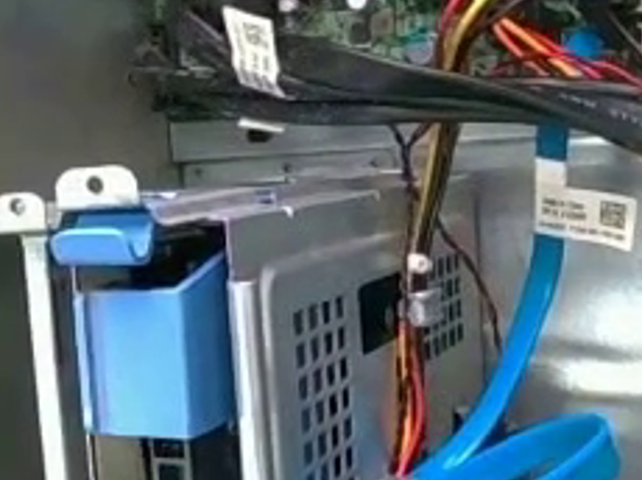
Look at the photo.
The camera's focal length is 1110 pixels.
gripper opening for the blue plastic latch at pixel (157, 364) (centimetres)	2.6
